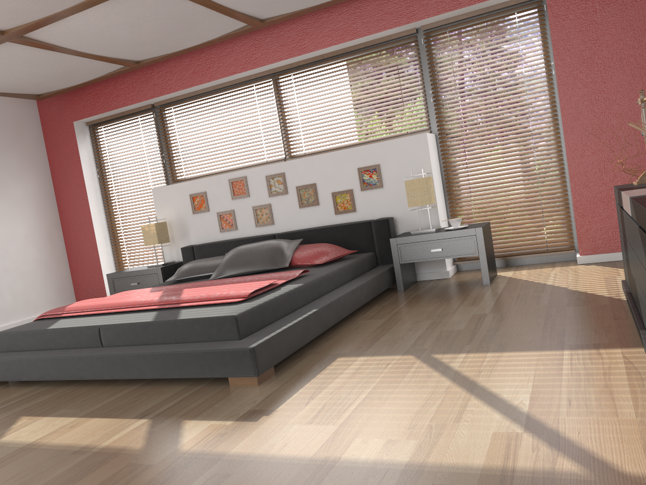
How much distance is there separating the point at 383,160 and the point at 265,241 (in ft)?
3.94

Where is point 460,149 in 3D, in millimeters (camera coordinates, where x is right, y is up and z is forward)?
(1163, 780, 4719)

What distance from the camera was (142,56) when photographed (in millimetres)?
5161

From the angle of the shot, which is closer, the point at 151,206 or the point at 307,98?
the point at 307,98

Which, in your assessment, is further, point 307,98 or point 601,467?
point 307,98

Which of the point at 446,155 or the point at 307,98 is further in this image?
the point at 307,98

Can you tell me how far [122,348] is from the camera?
2.99 m

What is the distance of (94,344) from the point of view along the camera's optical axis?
3160 millimetres

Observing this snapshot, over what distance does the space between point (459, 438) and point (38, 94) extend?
587cm

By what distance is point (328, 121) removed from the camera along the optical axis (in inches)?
203

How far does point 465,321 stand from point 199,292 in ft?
5.23

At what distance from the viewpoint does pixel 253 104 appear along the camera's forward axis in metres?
5.47

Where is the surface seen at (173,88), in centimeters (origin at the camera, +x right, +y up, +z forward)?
(-149, 154, 560)

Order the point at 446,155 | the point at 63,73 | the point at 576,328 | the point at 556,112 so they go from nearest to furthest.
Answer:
the point at 576,328, the point at 556,112, the point at 446,155, the point at 63,73

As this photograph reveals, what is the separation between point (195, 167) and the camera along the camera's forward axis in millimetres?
5903

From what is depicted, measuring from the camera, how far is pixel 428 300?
12.6ft

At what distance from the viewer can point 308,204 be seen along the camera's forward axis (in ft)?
16.5

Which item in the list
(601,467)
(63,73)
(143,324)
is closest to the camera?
(601,467)

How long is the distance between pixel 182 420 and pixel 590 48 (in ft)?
12.3

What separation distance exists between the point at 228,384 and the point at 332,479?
3.87ft

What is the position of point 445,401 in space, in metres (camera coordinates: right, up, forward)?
(0.45, -0.58, 2.05)

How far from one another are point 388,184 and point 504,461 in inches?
132

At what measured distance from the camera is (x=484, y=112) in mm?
4590
